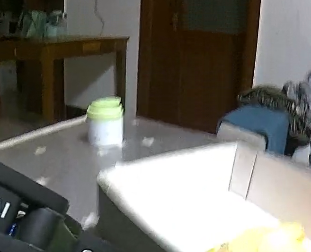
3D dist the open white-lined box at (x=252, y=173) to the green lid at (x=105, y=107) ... 29 centimetres.
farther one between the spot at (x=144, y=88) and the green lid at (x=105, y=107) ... The spot at (x=144, y=88).
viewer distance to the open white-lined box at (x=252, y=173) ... 40 centimetres.
